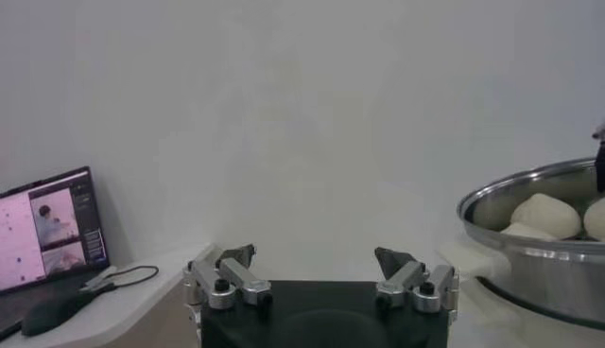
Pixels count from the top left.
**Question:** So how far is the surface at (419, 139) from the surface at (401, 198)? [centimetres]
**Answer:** Roughly 13.4 cm in a straight line.

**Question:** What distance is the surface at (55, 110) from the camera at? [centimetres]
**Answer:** Roughly 78.2 cm from the viewpoint.

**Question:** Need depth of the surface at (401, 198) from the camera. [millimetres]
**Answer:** The camera is 691 mm from the surface at (401, 198).

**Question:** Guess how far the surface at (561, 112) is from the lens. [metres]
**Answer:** Depth: 0.618 m.

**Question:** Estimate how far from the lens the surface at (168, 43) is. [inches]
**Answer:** Looks like 28.9 in.

